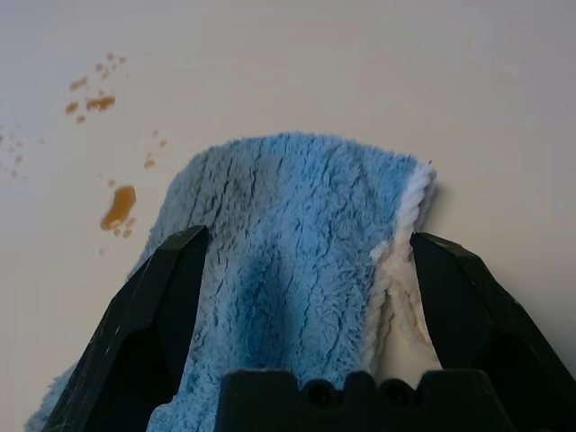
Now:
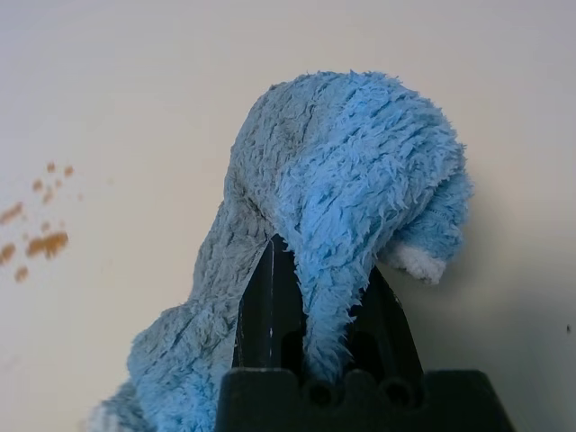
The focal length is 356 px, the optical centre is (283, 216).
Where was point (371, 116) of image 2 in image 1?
moved
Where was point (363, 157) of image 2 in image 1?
moved
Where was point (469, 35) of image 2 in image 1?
out of view
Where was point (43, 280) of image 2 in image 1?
[104, 122]
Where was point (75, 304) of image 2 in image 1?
[124, 135]
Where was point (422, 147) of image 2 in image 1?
moved
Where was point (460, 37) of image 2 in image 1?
out of view
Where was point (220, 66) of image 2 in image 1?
out of view
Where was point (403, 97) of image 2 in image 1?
moved
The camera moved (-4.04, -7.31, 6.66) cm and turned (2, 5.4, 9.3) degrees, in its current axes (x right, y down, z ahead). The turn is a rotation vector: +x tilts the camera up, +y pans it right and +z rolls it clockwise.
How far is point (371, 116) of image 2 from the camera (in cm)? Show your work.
Same point in image 1: it moved, so can't triangulate
Depth by eye ≈ 9.1 cm
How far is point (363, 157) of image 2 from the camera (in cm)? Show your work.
Same point in image 1: it moved, so can't triangulate
Depth by eye ≈ 8.6 cm
